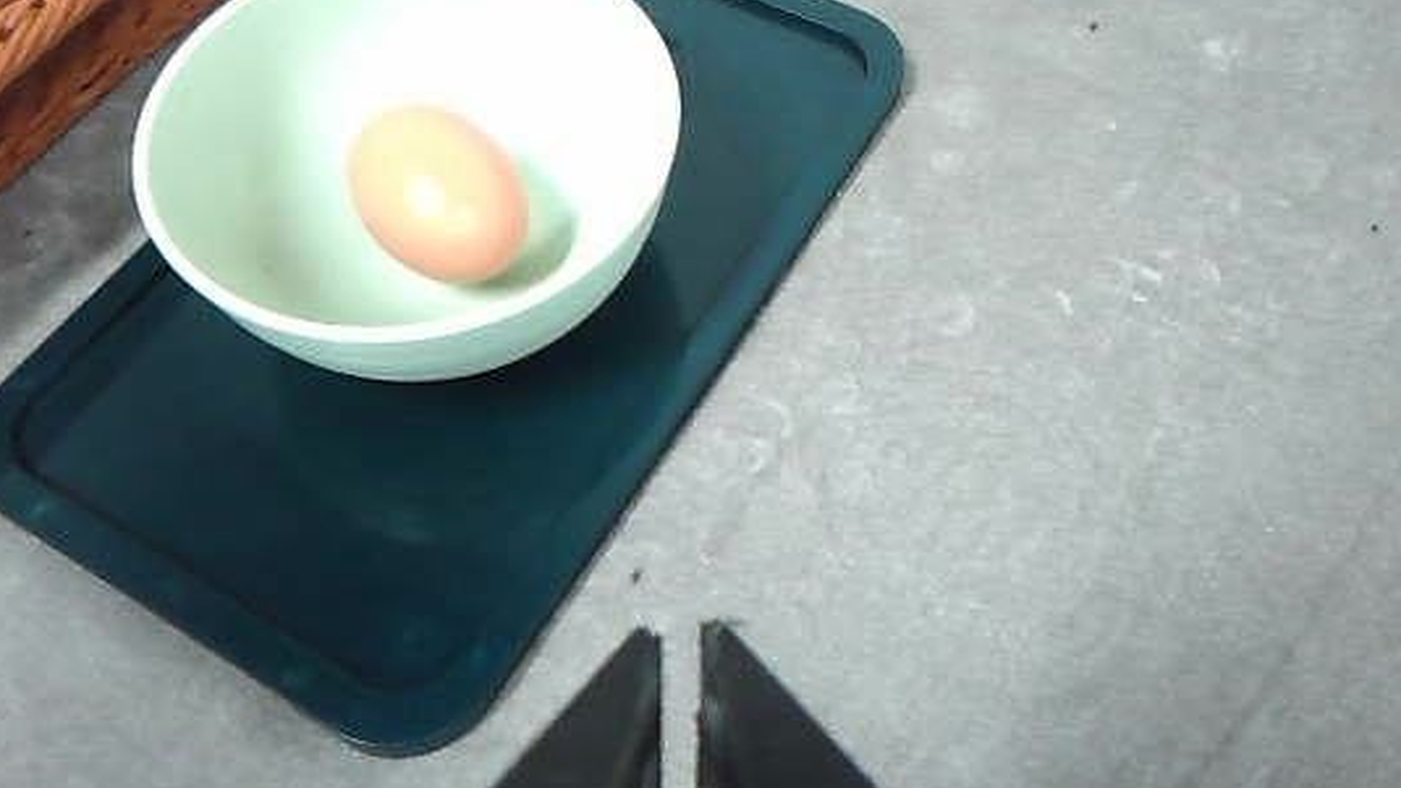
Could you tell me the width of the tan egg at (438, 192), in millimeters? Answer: Around 53 mm across.
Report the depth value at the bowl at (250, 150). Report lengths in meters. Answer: Roughly 0.318 m from the viewpoint.
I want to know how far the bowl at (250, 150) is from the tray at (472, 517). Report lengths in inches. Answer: 4.6 in or so.
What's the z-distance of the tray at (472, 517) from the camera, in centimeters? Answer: 30.3 cm, roughly.
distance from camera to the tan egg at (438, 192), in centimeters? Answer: Estimated at 30.7 cm.
